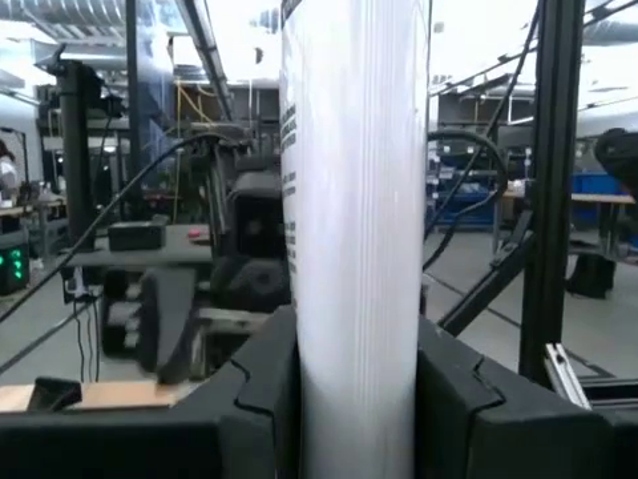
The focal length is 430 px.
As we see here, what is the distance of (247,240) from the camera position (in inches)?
10.29

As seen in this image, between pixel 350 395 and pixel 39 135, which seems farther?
pixel 39 135

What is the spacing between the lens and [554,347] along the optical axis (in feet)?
1.67

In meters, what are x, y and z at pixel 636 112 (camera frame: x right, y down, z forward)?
(3.342, -1.341, 4.684)

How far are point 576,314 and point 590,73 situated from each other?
2793 millimetres

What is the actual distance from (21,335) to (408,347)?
144.09 inches

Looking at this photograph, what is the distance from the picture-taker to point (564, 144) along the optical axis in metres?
0.48

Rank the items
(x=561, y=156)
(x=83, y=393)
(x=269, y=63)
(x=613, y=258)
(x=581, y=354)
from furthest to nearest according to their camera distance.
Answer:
(x=269, y=63), (x=613, y=258), (x=581, y=354), (x=83, y=393), (x=561, y=156)

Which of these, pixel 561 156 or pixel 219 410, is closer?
pixel 219 410

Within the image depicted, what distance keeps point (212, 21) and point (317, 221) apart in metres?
4.90

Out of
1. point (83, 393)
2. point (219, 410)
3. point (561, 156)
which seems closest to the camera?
point (219, 410)

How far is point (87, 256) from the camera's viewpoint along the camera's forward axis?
875 mm

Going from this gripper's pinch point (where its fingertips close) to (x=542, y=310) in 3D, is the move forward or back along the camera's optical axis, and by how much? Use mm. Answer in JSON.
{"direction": "forward", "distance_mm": 397}

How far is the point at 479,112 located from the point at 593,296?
2319 millimetres

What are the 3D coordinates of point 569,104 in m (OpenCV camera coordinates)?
(0.268, -0.145, 0.473)

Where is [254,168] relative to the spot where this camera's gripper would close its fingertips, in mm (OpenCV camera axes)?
(-50, -69, 188)

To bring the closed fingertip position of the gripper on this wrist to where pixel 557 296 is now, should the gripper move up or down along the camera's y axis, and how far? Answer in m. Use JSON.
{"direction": "down", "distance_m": 0.045}

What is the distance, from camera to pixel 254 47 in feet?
14.88

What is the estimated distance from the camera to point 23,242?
4.20 meters

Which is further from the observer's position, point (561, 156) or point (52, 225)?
point (52, 225)

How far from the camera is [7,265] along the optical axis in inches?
156.48

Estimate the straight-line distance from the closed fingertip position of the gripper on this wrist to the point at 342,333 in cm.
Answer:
3.7

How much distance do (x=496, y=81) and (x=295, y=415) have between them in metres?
5.36

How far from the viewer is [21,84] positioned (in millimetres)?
4789

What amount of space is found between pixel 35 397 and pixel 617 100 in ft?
18.48

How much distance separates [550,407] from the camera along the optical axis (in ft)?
0.19

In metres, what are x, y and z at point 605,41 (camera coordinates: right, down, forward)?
(2.810, -1.942, 4.353)
